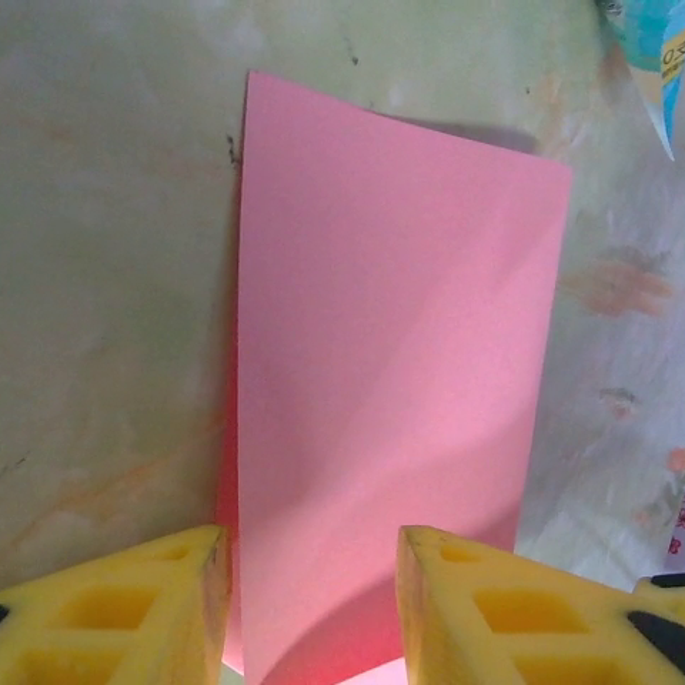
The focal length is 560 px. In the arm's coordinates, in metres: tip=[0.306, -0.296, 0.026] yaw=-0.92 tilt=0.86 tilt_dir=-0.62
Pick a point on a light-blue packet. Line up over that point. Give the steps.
Light-blue packet: pixel (654, 29)
Going straight down, the gripper lands at: (283, 501)
Offset right in the picture ≈ 0.116 m
Offset up in the picture ≈ 0.093 m
Picture right, in the arm's axes = (cos(yaw), sin(yaw)) = (cos(-0.92), sin(-0.92)) = (0.606, -0.796)
Picture up, in the arm's axes = (-sin(yaw), cos(yaw)) = (0.796, 0.606)
Move = offset right · picture right + offset up · picture up = 0.116 · (0.606, -0.796) + 0.093 · (0.796, 0.606) = (0.144, -0.036) m
New position = tip + move = (0.306, -0.296) + (0.144, -0.036) = (0.450, -0.332) m
Length of the move = √(0.144² + (-0.036)²) = 0.148 m
Lined up to begin with (within 0.02 m)? 0.148 ≥ 0.02, so no
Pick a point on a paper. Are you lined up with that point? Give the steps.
Paper: pixel (400, 243)
Going straight down, the gripper lands at: (283, 501)
Offset right in the picture ≈ 0.033 m
Offset up in the picture ≈ 0.043 m
Picture right, in the arm's axes = (cos(yaw), sin(yaw)) = (cos(-0.92), sin(-0.92)) = (0.606, -0.796)
Picture up, in the arm's axes = (-sin(yaw), cos(yaw)) = (0.796, 0.606)
Move = offset right · picture right + offset up · picture up = 0.033 · (0.606, -0.796) + 0.043 · (0.796, 0.606) = (0.054, 0.000) m
New position = tip + move = (0.306, -0.296) + (0.054, 0.000) = (0.360, -0.296) m
Length of the move = √(0.054² + 0.000²) = 0.054 m
Lined up (within 0.02 m)? 0.054 ≥ 0.02, so no
